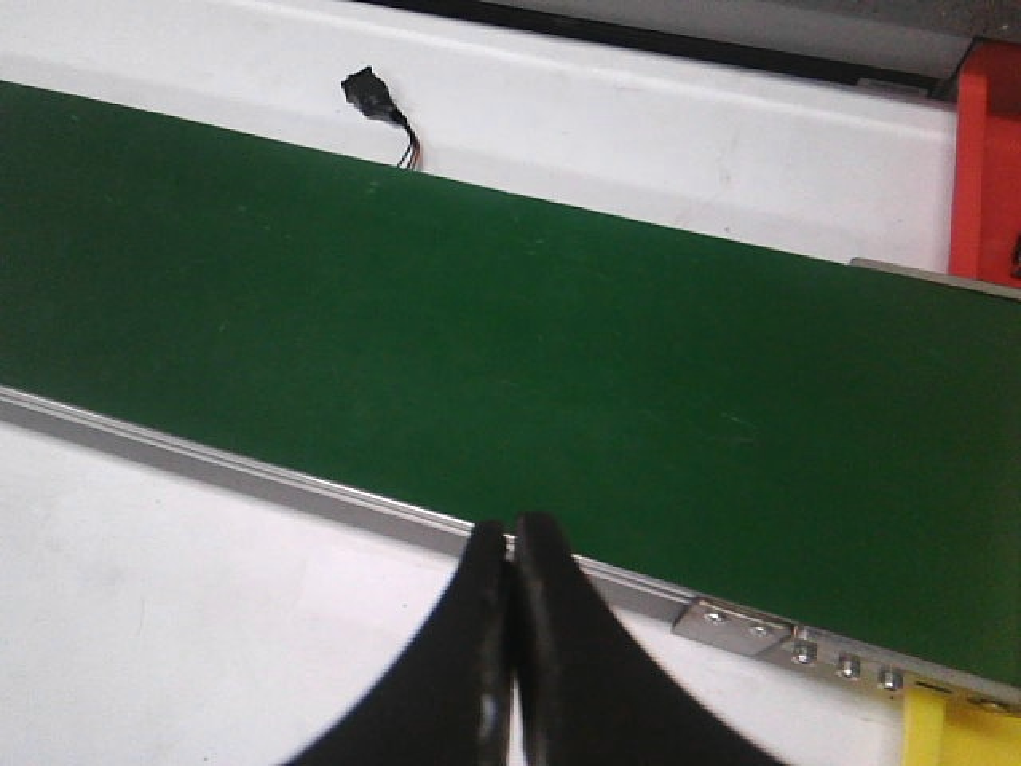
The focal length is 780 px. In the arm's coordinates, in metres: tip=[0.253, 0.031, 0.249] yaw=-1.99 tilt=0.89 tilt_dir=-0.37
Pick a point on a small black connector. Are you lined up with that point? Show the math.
Small black connector: at (369, 91)
Going straight down, the gripper lands at: (553, 711)
Gap right in the image ≈ -0.088 m
Gap up in the image ≈ 0.333 m
Image right, in the arm's axes = (cos(yaw), sin(yaw)) = (cos(-1.99), sin(-1.99)) = (-0.407, -0.913)
Image up, in the arm's axes = (-sin(yaw), cos(yaw)) = (0.913, -0.407)
Move = gap right × image right + gap up × image up = -0.088 × (-0.407, -0.913) + 0.333 × (0.913, -0.407) = (0.340, -0.055) m
New position = tip + move = (0.253, 0.031) + (0.340, -0.055) = (0.593, -0.024) m
Length of the move = √(0.340² + (-0.055)²) = 0.344 m
Lined up (within 0.02 m)? 0.344 ≥ 0.02, so no
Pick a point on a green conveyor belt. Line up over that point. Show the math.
Green conveyor belt: at (480, 319)
Going straight down, the gripper lands at: (553, 711)
Gap right in the image ≈ -0.021 m
Gap up in the image ≈ 0.145 m
Image right, in the arm's axes = (cos(yaw), sin(yaw)) = (cos(-1.99), sin(-1.99)) = (-0.407, -0.913)
Image up, in the arm's axes = (-sin(yaw), cos(yaw)) = (0.913, -0.407)
Move = gap right × image right + gap up × image up = -0.021 × (-0.407, -0.913) + 0.145 × (0.913, -0.407) = (0.141, -0.040) m
New position = tip + move = (0.253, 0.031) + (0.141, -0.040) = (0.394, -0.009) m
Length of the move = √(0.141² + (-0.040)²) = 0.147 m
Lined up before the move (within 0.02 m)? 0.147 ≥ 0.02, so no
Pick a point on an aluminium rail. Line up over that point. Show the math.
Aluminium rail: at (289, 479)
Going straight down, the gripper lands at: (553, 711)
Gap right in the image ≈ -0.094 m
Gap up in the image ≈ 0.083 m
Image right, in the arm's axes = (cos(yaw), sin(yaw)) = (cos(-1.99), sin(-1.99)) = (-0.407, -0.913)
Image up, in the arm's axes = (-sin(yaw), cos(yaw)) = (0.913, -0.407)
Move = gap right × image right + gap up × image up = -0.094 × (-0.407, -0.913) + 0.083 × (0.913, -0.407) = (0.114, 0.052) m
New position = tip + move = (0.253, 0.031) + (0.114, 0.052) = (0.367, 0.083) m
Length of the move = √(0.114² + 0.052²) = 0.125 m
Lined up before the move (within 0.02 m)? 0.125 ≥ 0.02, so no
